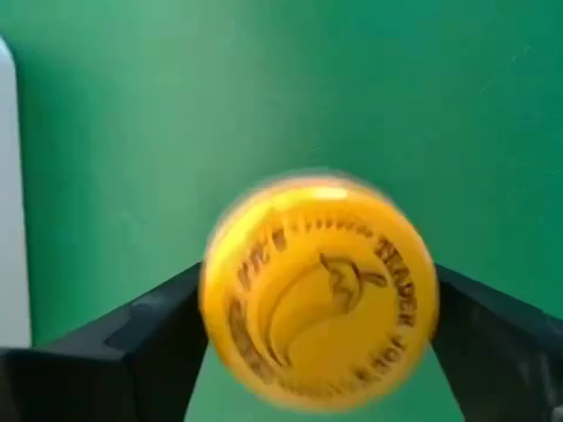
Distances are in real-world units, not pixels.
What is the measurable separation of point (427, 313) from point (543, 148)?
0.142m

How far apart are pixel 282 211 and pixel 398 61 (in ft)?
0.434

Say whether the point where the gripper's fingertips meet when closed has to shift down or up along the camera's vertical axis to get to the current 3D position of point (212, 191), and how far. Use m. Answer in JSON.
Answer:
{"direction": "up", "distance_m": 0.029}

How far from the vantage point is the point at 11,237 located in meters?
0.173

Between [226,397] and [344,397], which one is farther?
[226,397]

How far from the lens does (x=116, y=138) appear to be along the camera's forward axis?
181 mm

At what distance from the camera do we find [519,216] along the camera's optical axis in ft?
0.590

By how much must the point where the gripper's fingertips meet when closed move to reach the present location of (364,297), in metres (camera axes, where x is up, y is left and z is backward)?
(0.003, -0.008, 0.033)

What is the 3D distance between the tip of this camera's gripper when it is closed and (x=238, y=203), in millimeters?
82

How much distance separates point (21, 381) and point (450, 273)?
0.290 feet

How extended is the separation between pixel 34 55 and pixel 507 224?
23.9 centimetres

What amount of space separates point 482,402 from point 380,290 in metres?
0.030

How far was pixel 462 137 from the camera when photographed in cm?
17.7

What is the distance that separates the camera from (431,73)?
0.174 meters

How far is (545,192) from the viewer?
0.585 feet

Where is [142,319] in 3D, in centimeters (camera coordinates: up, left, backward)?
(-2.0, 2.6, -6.9)

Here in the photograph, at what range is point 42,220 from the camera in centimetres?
18.6

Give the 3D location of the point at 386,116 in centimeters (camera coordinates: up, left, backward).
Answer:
(4.4, -4.9, -17.7)

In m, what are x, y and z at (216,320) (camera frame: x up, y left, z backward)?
(-0.023, 0.014, -0.079)

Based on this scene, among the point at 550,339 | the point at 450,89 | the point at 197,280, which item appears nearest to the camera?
the point at 550,339

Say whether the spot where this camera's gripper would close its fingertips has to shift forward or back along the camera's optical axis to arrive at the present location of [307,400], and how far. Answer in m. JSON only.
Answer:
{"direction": "back", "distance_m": 0.029}

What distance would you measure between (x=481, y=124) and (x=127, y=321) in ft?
0.565

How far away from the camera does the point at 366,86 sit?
17.6cm

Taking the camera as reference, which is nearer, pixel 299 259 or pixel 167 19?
pixel 299 259

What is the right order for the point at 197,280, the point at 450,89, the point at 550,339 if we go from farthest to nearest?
the point at 450,89 → the point at 197,280 → the point at 550,339

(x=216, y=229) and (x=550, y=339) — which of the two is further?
(x=216, y=229)

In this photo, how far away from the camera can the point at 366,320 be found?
0.254ft
